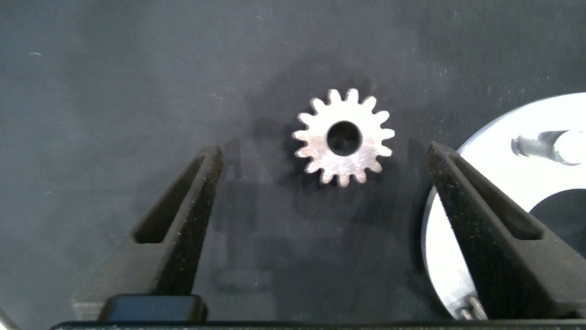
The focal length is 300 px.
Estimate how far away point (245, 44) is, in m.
0.141
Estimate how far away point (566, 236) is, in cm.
14.6
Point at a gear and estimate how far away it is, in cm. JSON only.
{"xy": [344, 122], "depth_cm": 13.5}
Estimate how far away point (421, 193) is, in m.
0.148
